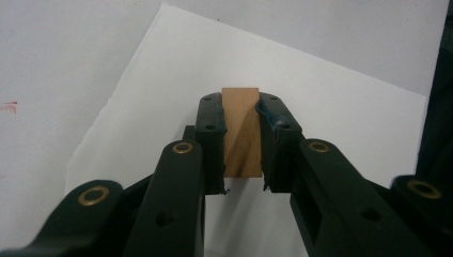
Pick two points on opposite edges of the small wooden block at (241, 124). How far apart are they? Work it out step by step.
Actual size ≈ 3.8 cm
Edges: (240, 88), (243, 177)
Size in pixels = √((243 − 240)² + (177 − 88)²) = 89 px
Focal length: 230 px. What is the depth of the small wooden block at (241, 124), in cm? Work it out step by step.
Distance from the camera = focal length × actual size ÷ size in pixels = 230 × 3.8 ÷ 89 = 9.8 cm
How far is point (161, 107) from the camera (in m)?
0.112
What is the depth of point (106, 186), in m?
0.063
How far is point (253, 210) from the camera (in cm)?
10.5
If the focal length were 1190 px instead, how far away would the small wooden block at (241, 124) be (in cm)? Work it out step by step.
Distance from the camera = focal length × actual size ÷ size in pixels = 1190 × 3.8 ÷ 89 = 50.8 cm
